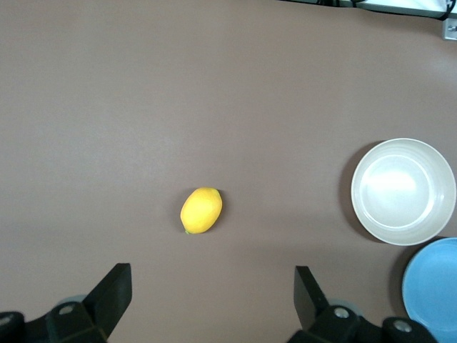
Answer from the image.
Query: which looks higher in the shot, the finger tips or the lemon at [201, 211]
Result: The lemon at [201, 211].
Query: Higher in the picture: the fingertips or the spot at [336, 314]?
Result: The fingertips.
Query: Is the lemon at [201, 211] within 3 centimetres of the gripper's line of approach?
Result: No.
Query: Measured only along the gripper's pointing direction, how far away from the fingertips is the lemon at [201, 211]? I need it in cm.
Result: 29.8
